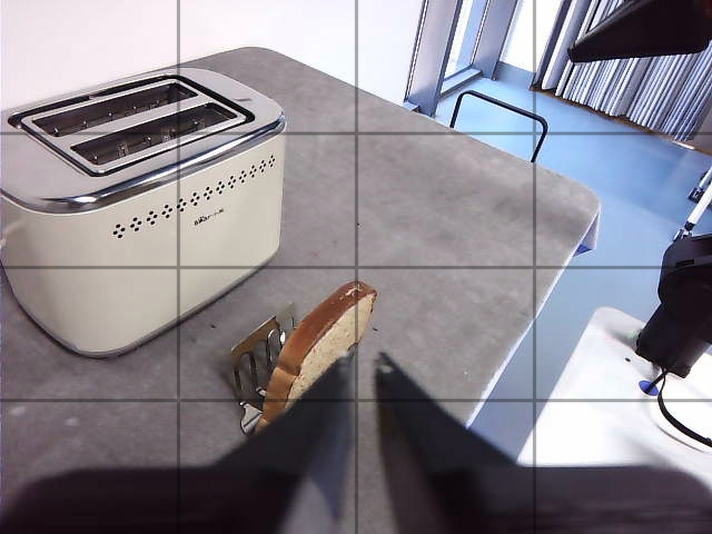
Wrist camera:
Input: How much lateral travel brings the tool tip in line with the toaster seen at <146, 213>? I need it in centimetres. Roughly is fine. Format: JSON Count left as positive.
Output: {"left_cm": 16}
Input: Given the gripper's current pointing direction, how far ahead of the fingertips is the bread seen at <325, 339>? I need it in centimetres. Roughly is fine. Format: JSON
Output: {"result_cm": 18}
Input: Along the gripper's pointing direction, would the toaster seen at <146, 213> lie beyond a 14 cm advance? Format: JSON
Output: {"result": true}
